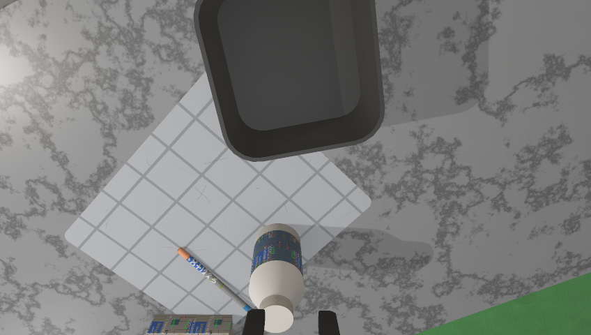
What side-to-side motion aligns the claw with the pen? Report lengths in m. Tell me briefly. -> About 0.095 m left, I think.
In this image, how far are the gripper's fingertips from the bottle? Report lengths in m. Tell me briefly. -> About 0.209 m.
Before grasping the spot at pixel 265,234, should you move the gripper right? Return a boolean. -> False
